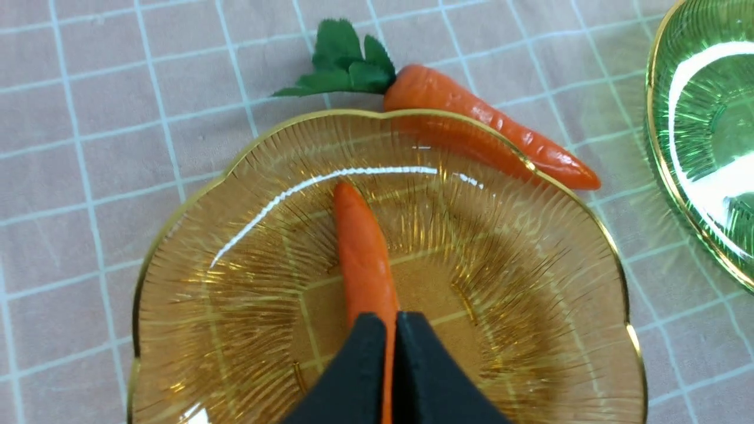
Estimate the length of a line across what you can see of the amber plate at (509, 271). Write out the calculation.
Physical size ≈ 23.9 cm
Edge pixels: (142, 267), (621, 267)
Apparent size = 621 - 142 = 479 px
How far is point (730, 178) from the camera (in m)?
0.33
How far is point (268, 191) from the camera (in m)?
0.27
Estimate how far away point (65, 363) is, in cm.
26.2
